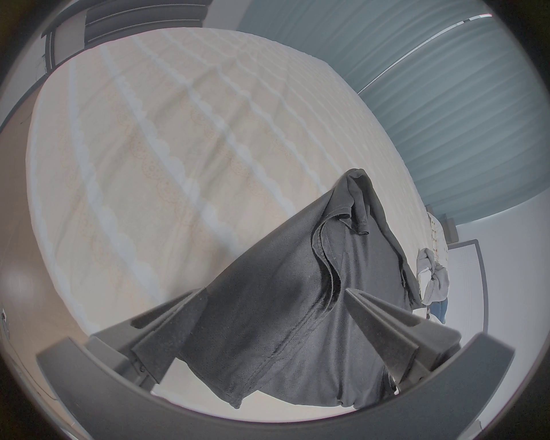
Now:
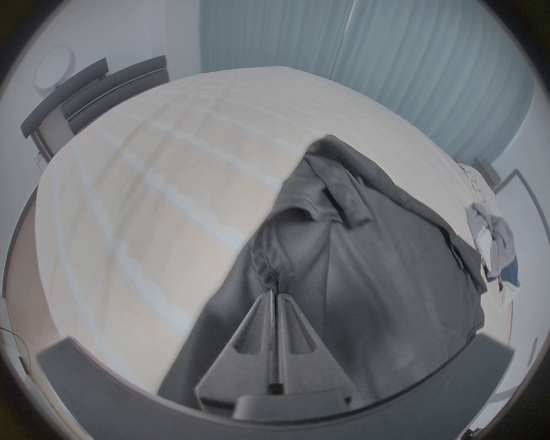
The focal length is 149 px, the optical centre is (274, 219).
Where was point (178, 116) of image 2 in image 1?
[251, 84]
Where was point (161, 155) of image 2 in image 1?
[245, 125]
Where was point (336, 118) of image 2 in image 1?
[361, 148]
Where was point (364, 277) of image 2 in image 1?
[360, 268]
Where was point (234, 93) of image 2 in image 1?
[294, 82]
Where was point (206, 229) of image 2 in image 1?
[292, 215]
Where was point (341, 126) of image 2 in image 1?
[364, 157]
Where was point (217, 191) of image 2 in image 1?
[297, 187]
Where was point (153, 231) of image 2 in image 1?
[251, 204]
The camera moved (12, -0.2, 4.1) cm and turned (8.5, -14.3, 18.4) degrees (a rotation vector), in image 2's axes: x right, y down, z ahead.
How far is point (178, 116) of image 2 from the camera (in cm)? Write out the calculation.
Same point in image 1: (251, 84)
Lens distortion: too large to triangulate
Depth ≈ 20.7 cm
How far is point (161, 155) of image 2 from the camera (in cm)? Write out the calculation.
Same point in image 1: (245, 125)
Lens distortion: too large to triangulate
Depth ≈ 15.4 cm
